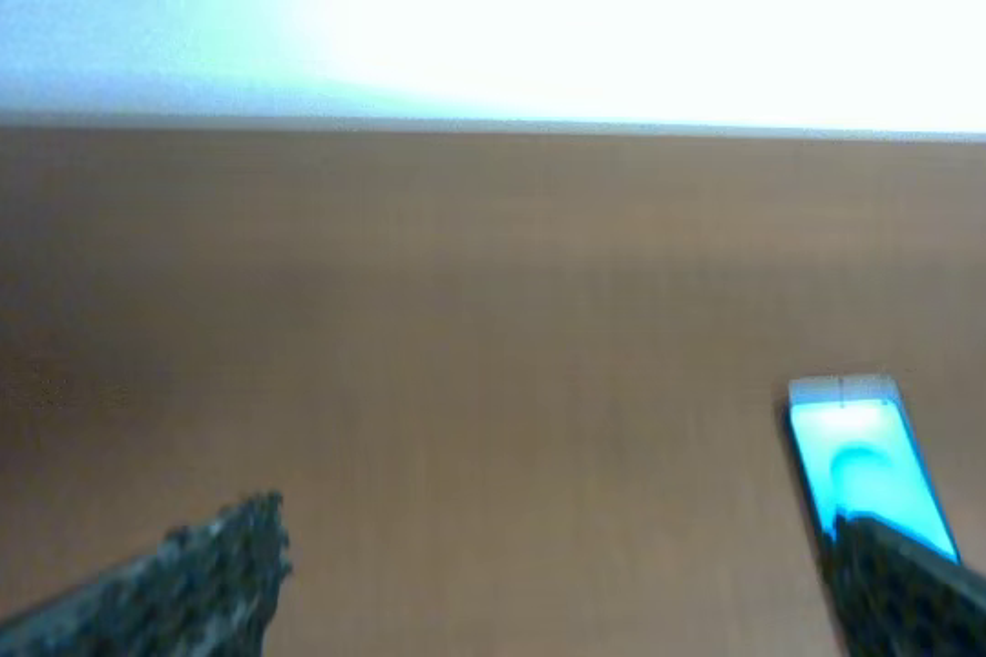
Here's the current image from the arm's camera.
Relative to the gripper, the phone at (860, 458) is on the right.
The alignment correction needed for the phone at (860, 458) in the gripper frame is 18 centimeters to the right and 15 centimeters down.
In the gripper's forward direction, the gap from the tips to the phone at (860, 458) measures 21 centimeters.
